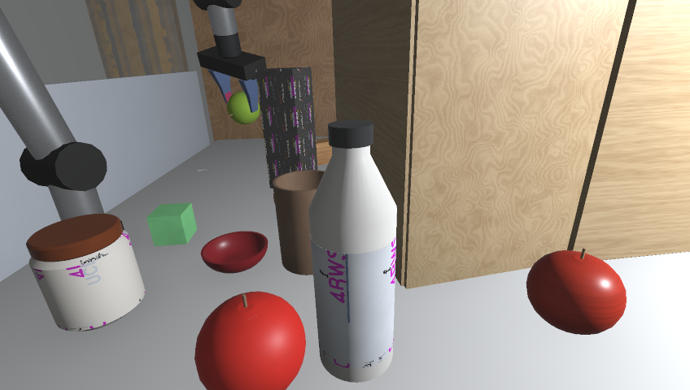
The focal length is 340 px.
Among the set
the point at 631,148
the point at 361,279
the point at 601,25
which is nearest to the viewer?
the point at 361,279

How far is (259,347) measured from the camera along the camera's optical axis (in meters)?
0.226

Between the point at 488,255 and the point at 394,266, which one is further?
the point at 488,255

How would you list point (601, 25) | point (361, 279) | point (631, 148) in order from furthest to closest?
point (631, 148) → point (601, 25) → point (361, 279)

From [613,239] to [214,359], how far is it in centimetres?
44.4

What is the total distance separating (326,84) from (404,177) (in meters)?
0.809

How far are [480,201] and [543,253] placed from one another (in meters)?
0.122

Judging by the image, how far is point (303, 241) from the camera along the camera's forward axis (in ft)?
1.276

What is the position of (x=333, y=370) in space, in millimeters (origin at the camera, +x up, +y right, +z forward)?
(-142, -10, 274)

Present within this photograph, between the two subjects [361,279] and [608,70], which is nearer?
[361,279]

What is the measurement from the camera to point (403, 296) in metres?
0.364

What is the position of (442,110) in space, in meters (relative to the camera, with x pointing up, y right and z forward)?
(0.077, 0.089, 0.309)

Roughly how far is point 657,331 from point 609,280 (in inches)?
3.59

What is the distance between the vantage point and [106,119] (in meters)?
0.656

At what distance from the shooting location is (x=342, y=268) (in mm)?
231

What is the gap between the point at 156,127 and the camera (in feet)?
2.724

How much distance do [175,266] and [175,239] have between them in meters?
0.060

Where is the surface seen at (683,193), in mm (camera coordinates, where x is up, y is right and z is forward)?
(1, 388, 388)

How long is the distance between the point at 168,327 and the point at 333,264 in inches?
8.28

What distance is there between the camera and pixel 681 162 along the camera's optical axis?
373 millimetres

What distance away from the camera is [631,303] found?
344 millimetres

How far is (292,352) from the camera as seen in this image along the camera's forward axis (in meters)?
0.240
